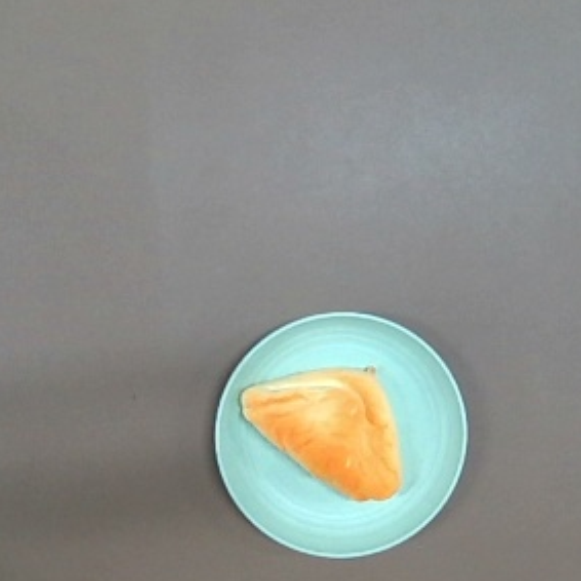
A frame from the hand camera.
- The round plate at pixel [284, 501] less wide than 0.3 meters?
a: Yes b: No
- a
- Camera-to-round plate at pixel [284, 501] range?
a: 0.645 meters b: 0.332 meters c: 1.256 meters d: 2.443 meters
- a
